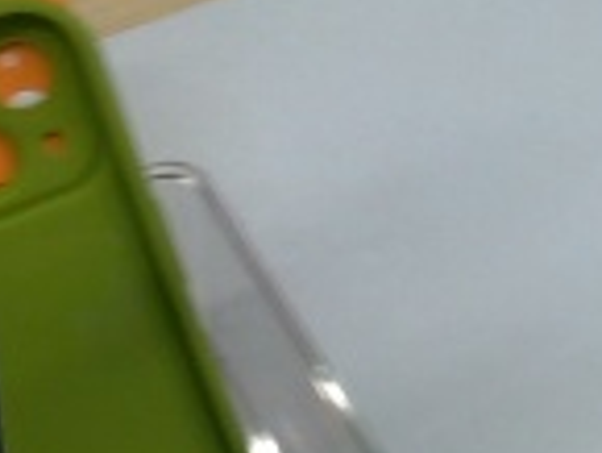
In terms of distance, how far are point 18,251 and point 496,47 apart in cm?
21.9

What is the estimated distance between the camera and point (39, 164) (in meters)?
0.181

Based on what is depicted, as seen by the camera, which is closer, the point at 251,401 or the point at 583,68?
the point at 251,401

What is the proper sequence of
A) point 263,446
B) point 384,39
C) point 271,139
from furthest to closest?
point 384,39, point 271,139, point 263,446

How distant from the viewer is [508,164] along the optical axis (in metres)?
0.312

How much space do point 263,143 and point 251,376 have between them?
0.287ft

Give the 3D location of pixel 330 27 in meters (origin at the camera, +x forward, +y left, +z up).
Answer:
(0.346, -0.011, 0.075)

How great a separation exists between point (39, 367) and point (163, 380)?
2.7 centimetres

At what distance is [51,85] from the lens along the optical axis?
179mm

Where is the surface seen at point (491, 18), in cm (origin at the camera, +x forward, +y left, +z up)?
(35.2, -7.5, 8.1)

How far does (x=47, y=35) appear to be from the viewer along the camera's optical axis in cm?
17.6

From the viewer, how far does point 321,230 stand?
294 mm

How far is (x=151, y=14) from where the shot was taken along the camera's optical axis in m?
0.376

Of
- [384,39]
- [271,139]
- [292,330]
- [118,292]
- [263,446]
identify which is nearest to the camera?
[118,292]

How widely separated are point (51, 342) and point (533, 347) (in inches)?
5.87

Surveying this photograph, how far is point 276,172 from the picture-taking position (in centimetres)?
30.6

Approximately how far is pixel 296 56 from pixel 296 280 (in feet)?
0.316

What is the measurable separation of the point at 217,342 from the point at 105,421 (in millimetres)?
74

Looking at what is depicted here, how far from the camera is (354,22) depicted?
347mm

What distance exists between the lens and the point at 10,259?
18.4cm

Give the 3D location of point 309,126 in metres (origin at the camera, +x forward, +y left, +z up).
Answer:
(0.318, -0.003, 0.035)
